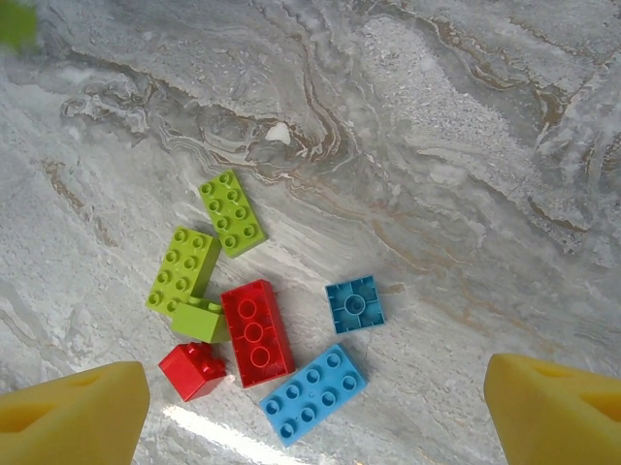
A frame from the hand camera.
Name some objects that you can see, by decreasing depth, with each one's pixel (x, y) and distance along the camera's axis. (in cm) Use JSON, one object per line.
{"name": "lime green toy brick", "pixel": [239, 231], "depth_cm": 28.1}
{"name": "lime green toy brick", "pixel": [189, 261], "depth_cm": 27.4}
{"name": "red toy brick", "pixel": [257, 331], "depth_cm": 25.4}
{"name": "lime green toy brick", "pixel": [203, 320], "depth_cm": 24.8}
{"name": "light blue toy brick", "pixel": [355, 304], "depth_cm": 24.6}
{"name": "red toy brick", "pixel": [192, 369], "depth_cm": 24.1}
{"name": "light blue toy brick", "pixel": [318, 390], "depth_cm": 23.4}

